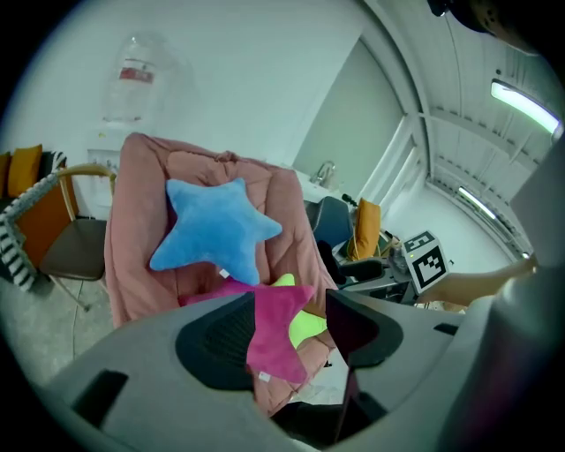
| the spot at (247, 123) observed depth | 73.5 cm |
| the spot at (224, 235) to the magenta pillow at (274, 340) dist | 23.9 cm |
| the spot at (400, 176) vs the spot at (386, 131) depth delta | 81.6 cm |
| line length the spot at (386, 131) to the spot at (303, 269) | 229.3 cm |
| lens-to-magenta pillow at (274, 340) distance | 21.3 cm |
